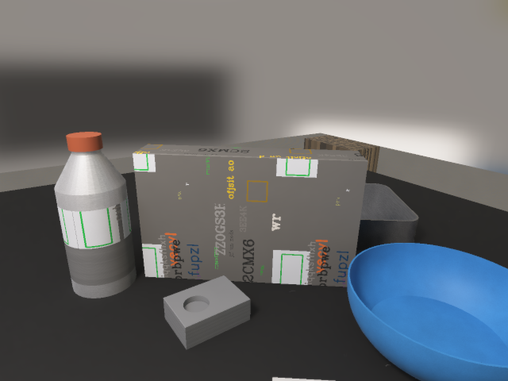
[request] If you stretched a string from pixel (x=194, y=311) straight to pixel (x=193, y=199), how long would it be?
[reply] 107 mm
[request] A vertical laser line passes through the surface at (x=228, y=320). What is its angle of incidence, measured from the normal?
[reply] 90 deg
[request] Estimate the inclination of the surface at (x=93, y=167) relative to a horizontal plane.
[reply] 59 deg
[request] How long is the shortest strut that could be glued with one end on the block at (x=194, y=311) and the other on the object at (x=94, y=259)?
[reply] 67 mm
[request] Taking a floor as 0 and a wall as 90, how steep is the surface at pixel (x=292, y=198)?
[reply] 90 deg
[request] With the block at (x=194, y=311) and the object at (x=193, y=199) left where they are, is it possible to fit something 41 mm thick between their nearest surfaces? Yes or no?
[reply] no
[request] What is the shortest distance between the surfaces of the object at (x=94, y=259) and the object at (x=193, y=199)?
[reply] 10 mm
